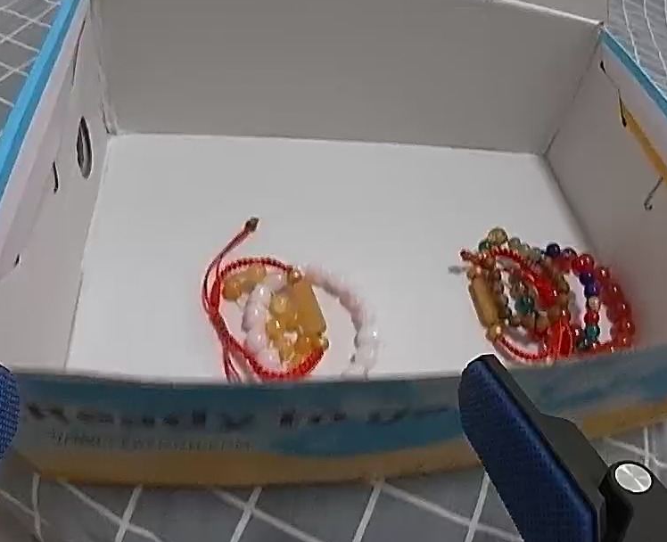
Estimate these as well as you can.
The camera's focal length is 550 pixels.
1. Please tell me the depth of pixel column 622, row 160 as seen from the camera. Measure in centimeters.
31.8 cm
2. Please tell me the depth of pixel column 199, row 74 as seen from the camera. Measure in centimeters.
30.7 cm
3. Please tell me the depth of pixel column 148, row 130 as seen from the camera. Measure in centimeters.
33.4 cm
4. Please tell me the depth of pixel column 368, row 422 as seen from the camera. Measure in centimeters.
16.4 cm
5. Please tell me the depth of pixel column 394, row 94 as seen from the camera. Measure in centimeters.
34.4 cm
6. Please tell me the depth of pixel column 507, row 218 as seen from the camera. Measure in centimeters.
35.4 cm
